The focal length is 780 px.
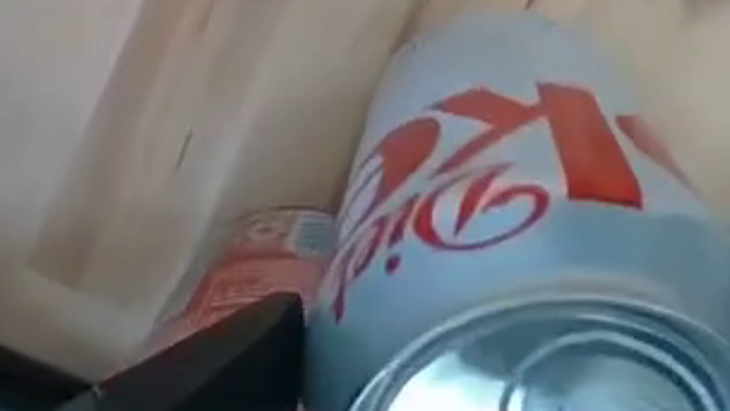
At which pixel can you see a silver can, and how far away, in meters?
(551, 349), 0.086 meters

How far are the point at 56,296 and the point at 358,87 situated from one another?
109mm

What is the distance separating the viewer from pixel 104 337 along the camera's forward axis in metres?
0.243

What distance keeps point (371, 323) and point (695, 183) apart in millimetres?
140

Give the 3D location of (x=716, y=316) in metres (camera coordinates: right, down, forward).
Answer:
(0.040, 0.013, 0.085)

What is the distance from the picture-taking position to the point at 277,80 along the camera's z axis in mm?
201

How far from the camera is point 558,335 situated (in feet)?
0.278

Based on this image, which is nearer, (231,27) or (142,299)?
(231,27)

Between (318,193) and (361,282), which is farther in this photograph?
(318,193)

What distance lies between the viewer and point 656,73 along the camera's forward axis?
188mm

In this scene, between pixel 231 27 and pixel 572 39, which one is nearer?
pixel 572 39

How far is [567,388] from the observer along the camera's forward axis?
0.289 feet

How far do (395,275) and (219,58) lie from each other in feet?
0.395

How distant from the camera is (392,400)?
0.090 m

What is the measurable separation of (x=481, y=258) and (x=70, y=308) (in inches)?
7.11

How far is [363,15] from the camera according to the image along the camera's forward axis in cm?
19.1

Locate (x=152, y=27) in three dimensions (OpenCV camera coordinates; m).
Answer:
(-0.050, -0.043, 0.198)

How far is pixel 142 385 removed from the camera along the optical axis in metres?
0.080
